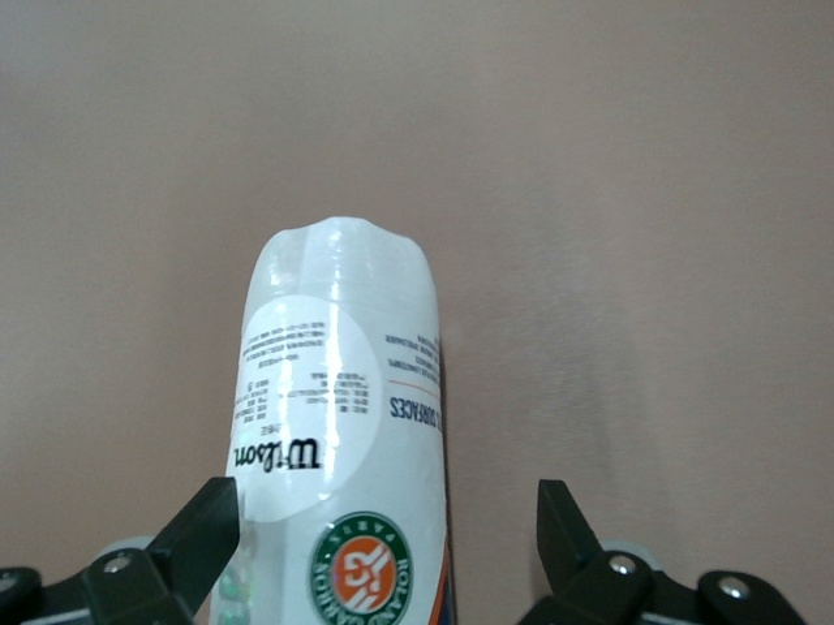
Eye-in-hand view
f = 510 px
- How far left or right of the fingertips is the white ball can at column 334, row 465 in cm? Tell me briefly.
- Approximately 1.5 cm left.
